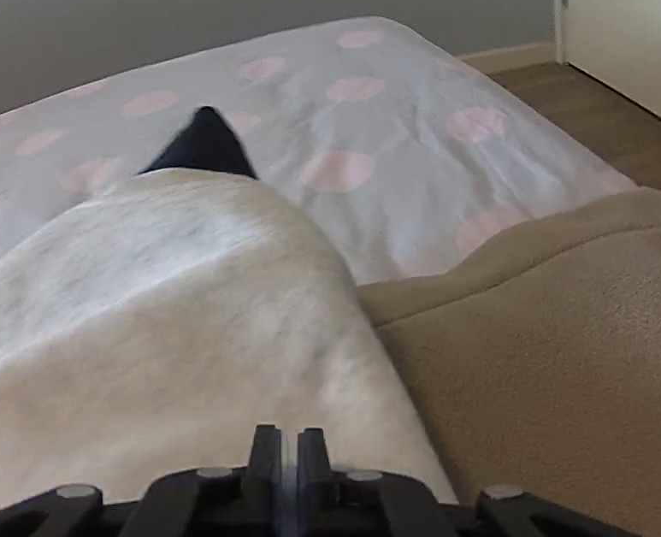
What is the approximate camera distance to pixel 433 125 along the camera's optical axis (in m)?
0.602

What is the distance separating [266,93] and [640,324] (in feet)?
1.860

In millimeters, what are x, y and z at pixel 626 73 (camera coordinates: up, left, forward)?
(565, -855, 1645)

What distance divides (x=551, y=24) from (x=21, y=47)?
5.086 feet

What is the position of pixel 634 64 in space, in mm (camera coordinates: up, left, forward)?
(578, -860, 1600)

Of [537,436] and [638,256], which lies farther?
[638,256]

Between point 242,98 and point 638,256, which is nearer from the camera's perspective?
point 638,256

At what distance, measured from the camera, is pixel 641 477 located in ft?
0.672

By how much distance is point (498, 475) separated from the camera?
8.35 inches

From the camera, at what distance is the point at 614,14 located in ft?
5.193

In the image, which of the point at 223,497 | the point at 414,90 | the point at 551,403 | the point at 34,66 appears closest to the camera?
the point at 223,497

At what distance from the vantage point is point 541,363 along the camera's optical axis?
0.251 m

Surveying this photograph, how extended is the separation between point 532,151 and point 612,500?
0.397 m

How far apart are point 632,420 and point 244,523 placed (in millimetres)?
188

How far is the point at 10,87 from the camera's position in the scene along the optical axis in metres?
1.521

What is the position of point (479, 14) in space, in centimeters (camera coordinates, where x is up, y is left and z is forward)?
(74.9, -44.5, 175.7)

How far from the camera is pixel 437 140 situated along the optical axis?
1.889 ft

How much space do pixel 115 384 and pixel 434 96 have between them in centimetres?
56.0

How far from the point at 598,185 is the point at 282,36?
59.5 centimetres

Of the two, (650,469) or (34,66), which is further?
(34,66)

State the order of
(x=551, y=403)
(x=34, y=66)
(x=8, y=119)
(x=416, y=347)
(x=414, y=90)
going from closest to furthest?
(x=551, y=403) < (x=416, y=347) < (x=414, y=90) < (x=8, y=119) < (x=34, y=66)

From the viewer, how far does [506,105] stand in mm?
625

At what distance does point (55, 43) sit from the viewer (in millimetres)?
1497
